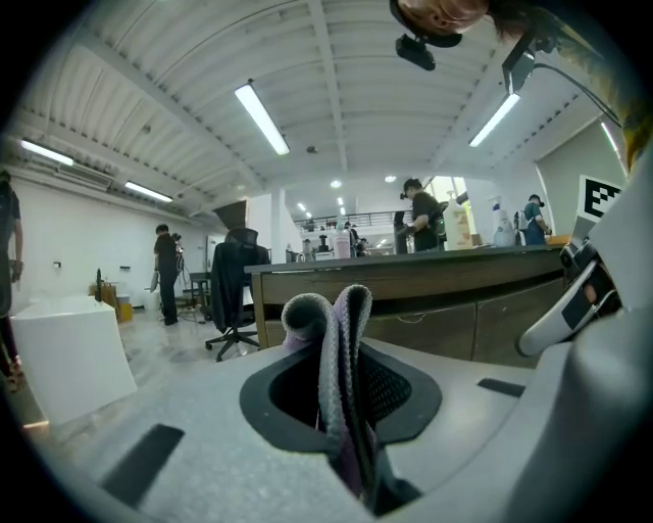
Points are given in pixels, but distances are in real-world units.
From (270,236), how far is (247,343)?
7.318 feet

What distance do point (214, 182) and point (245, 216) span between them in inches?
44.62

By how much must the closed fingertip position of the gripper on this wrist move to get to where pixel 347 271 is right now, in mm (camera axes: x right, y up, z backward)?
(15, 39, -123)

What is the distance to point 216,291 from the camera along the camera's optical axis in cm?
100.2

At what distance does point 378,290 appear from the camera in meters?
0.23

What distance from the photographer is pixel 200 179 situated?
2.59 metres

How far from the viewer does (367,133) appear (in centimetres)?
209.1

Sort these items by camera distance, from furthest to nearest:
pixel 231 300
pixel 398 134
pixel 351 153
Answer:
pixel 351 153
pixel 398 134
pixel 231 300

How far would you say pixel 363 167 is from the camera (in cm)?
292.8

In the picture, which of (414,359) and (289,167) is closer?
(414,359)

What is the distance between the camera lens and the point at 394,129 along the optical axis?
1963 mm

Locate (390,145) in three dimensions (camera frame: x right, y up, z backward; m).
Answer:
(1.063, 2.137, -2.356)

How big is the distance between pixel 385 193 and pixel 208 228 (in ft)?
17.77

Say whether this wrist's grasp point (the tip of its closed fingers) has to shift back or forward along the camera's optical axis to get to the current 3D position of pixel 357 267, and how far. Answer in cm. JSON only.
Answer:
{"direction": "forward", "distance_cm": 12.1}

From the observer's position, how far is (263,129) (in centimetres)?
154.0

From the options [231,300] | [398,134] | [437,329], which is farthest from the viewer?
[398,134]

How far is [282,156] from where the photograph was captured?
2.55 meters

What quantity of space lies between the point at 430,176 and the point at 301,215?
337.1 centimetres

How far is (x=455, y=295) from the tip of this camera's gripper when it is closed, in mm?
225

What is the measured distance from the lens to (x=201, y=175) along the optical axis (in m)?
2.49

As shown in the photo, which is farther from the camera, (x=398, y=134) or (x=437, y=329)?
(x=398, y=134)

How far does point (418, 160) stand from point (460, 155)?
97.3cm

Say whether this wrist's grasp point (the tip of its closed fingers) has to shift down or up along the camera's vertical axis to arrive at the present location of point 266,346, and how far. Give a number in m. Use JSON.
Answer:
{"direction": "down", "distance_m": 0.098}

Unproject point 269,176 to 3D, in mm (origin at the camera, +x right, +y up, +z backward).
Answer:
(-1414, 1935, -3103)

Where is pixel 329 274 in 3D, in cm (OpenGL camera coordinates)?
(-0.5, -2.0, -23.6)

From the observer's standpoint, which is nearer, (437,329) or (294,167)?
(437,329)

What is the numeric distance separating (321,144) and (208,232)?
4.30 metres
